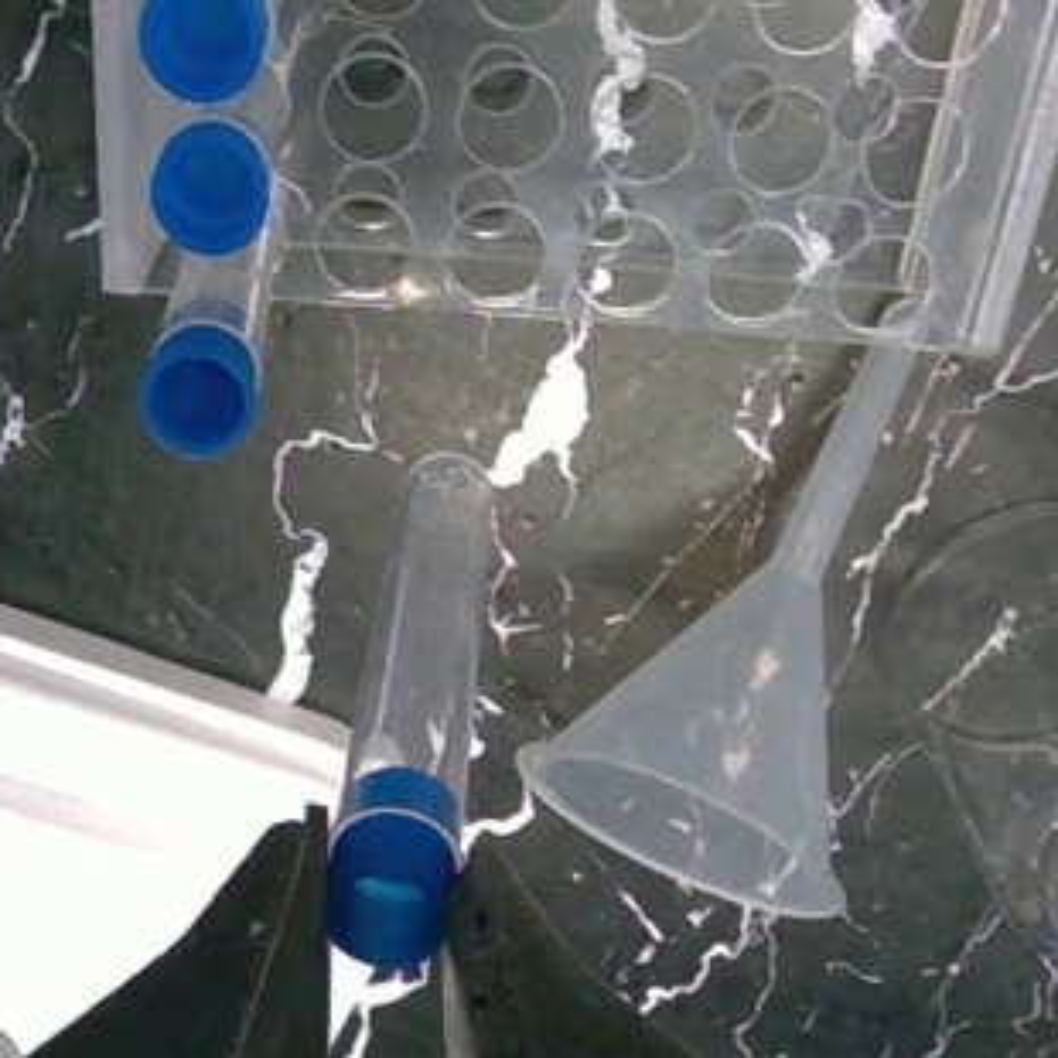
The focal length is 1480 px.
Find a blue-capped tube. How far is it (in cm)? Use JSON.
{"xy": [401, 810], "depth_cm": 13.8}
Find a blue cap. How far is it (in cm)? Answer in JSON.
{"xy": [209, 192], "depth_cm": 15.4}
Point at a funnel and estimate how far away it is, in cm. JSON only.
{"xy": [684, 773], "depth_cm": 27.4}
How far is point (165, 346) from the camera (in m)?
0.16
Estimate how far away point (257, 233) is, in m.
0.16
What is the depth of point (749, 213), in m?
0.24
